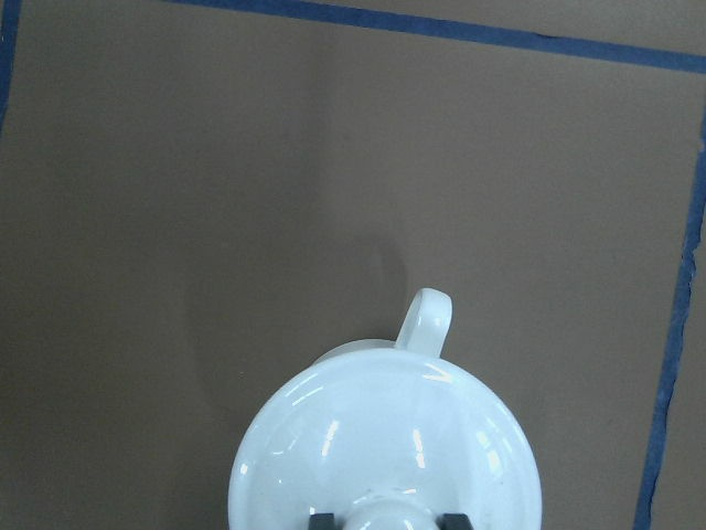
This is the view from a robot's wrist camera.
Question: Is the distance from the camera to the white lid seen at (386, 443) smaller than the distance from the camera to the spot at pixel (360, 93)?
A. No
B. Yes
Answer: B

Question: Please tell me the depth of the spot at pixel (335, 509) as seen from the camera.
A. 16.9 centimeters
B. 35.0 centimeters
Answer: A

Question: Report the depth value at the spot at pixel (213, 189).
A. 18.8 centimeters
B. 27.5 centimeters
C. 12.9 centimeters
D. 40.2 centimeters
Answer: B

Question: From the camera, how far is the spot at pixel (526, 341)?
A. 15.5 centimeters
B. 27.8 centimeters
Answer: B

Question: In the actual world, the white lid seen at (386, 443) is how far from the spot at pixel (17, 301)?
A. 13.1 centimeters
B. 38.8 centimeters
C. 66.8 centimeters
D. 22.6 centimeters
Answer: D

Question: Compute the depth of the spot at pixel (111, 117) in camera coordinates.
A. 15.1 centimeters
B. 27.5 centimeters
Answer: B

